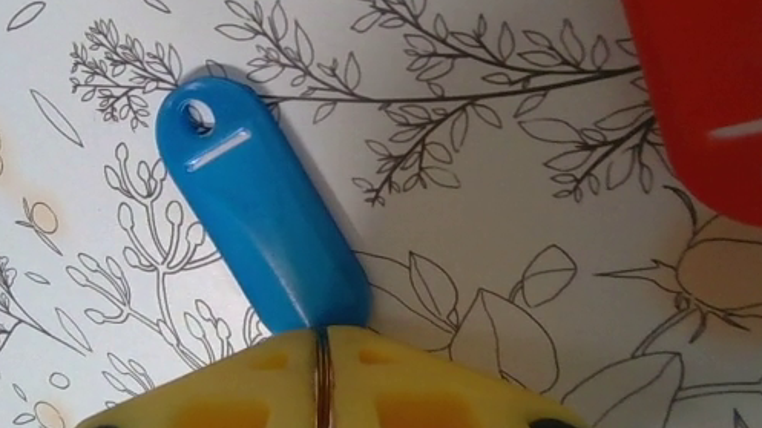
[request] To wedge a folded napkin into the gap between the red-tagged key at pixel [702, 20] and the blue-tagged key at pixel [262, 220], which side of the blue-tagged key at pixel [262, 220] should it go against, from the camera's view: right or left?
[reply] Right
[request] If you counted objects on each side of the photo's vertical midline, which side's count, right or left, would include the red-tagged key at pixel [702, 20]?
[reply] Right
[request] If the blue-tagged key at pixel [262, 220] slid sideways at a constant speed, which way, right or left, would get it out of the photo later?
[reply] Right
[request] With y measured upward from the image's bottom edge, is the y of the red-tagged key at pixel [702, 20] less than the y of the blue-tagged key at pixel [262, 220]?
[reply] No
